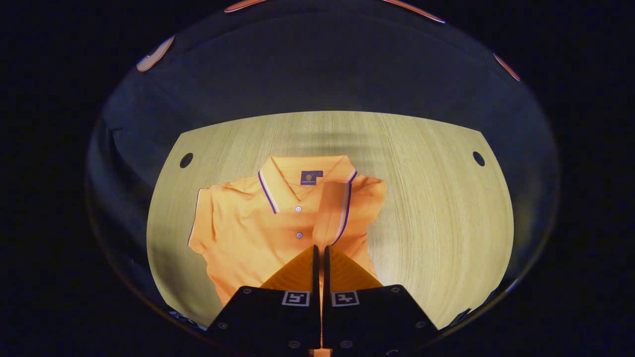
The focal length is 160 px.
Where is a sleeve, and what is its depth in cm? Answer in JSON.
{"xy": [201, 236], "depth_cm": 23.4}
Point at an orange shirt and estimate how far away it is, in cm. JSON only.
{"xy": [307, 204], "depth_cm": 26.2}
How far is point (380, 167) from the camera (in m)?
0.300
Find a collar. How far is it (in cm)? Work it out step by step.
Pixel: (343, 174)
Edges: (262, 188), (347, 157)
Size in pixels = sqrt((347 - 262)^2 + (188 - 157)^2) = 90 px
Physical size: about 17.3 cm
Depth = focal length * physical size / size in pixels = 160 * 17.3 / 90 = 30.8 cm
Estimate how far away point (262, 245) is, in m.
0.234
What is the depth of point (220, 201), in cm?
27.2
